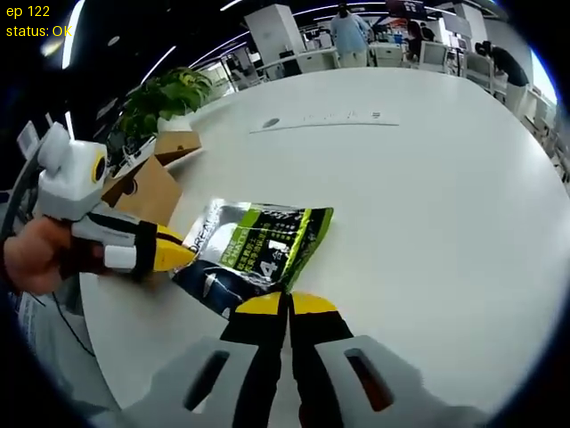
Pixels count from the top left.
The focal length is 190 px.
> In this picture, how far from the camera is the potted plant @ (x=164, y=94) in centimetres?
Roughly 40.4 cm
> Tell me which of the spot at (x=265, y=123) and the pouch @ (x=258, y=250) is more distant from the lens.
The spot at (x=265, y=123)
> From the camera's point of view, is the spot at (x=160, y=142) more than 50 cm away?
Nope
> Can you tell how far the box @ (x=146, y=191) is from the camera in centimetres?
Roughly 22.2 cm
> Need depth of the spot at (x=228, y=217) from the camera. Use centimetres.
Roughly 20.5 cm
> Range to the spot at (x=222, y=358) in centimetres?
Roughly 5.2 cm
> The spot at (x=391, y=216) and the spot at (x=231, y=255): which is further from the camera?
The spot at (x=231, y=255)
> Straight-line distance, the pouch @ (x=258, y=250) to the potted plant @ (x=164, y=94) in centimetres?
Roughly 57.5 cm
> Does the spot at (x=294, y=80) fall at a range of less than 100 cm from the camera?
Yep
